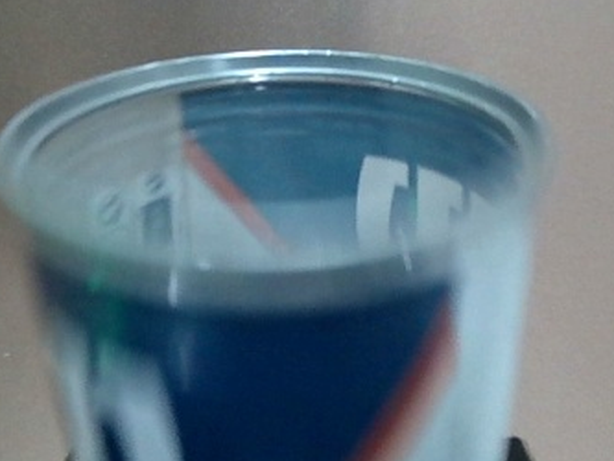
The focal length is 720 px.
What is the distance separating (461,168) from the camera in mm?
218

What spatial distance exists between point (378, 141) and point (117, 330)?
0.361ft

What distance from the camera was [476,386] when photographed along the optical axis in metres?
0.177

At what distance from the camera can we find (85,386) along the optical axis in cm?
12.4

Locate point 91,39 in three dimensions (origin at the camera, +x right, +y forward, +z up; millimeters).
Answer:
(-64, 213, 57)

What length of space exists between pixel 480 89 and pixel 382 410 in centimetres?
13.2

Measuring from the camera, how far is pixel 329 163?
200 mm

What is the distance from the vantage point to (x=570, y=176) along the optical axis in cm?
22.8

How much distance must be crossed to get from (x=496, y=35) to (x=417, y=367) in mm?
134

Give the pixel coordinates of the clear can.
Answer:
(292,367)

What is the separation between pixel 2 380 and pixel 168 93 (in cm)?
9.5

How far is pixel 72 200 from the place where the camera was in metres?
0.190

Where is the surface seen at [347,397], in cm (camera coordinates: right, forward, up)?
(0.7, 12.1, -2.8)

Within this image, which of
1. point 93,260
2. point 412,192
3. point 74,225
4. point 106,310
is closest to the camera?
point 106,310

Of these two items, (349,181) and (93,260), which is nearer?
(93,260)

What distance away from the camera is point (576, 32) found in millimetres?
225

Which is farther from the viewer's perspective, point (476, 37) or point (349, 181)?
point (476, 37)

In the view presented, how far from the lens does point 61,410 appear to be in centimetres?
20.8
